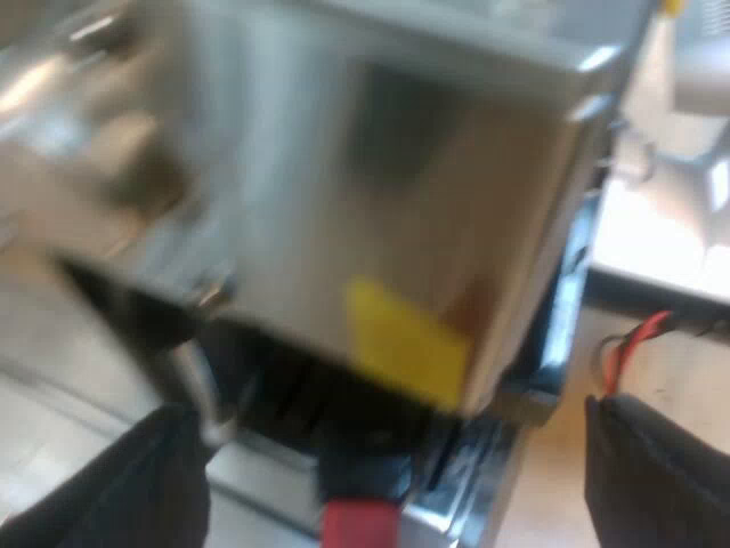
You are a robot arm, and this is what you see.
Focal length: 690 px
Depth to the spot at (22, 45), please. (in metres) 0.108
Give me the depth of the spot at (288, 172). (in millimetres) 110
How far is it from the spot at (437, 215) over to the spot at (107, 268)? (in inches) 4.2
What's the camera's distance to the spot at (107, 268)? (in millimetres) 175
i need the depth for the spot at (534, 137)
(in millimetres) 83
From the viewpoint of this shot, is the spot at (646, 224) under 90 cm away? Yes
